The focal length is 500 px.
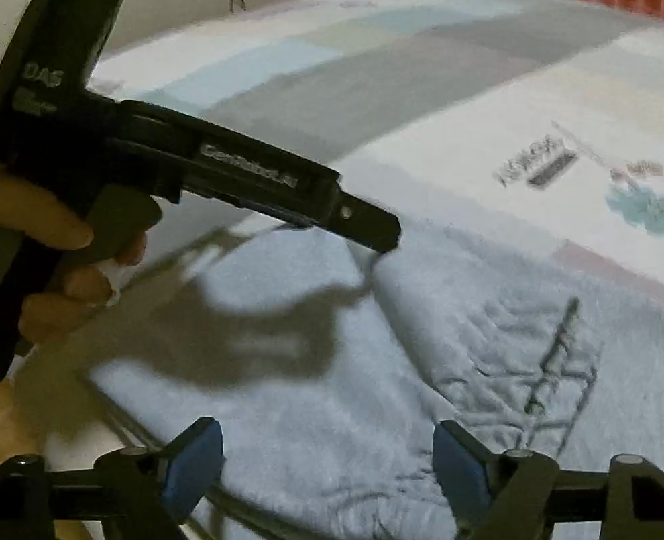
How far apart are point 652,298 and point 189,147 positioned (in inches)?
8.91

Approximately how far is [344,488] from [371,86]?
0.442 metres

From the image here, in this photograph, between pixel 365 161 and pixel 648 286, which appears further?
pixel 365 161

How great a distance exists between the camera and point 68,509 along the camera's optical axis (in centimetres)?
7.7

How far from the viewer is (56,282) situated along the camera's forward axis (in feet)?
0.648

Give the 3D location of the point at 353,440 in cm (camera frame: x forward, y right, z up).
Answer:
(18.2, 0.8, -6.4)

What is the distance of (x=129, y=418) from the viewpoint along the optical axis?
0.668ft

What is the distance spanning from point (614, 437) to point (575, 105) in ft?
1.268

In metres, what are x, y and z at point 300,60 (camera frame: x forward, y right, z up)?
(0.630, -0.041, 0.280)

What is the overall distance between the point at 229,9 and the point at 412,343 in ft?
6.120

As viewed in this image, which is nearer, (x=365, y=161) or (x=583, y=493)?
(x=583, y=493)

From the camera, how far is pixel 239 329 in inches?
9.33

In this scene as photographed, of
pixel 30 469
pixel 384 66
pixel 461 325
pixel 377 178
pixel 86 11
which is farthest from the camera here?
pixel 384 66

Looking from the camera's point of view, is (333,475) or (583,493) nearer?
(583,493)

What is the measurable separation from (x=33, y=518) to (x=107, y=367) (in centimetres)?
17.9

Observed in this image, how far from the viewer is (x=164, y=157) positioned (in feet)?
0.555

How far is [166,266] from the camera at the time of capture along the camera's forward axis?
286 millimetres

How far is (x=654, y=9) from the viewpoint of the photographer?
1.734m

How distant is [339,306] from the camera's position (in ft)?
0.790

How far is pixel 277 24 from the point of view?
891 millimetres

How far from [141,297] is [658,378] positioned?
0.266 metres

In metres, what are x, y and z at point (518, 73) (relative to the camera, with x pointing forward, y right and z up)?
(0.531, 0.217, 0.235)

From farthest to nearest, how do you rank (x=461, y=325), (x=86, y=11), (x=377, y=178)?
(x=377, y=178), (x=461, y=325), (x=86, y=11)
